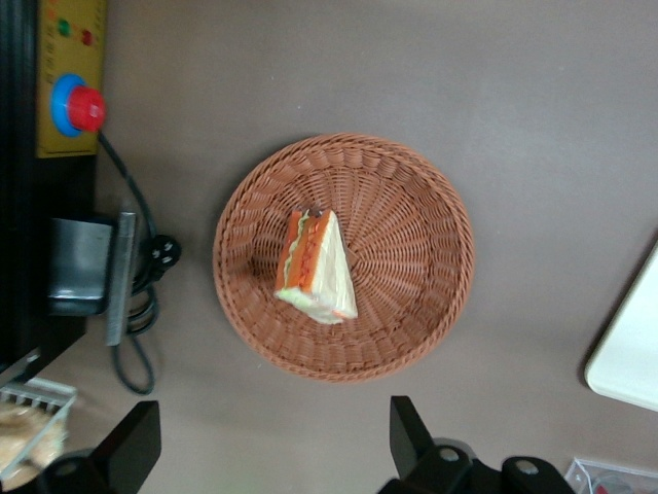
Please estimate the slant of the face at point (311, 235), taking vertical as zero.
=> 21°
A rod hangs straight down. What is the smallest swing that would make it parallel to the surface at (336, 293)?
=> 23°
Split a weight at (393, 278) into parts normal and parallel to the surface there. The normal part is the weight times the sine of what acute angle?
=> 87°
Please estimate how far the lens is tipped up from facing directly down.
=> 14°
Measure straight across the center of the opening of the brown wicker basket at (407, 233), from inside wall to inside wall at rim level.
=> 26.7cm
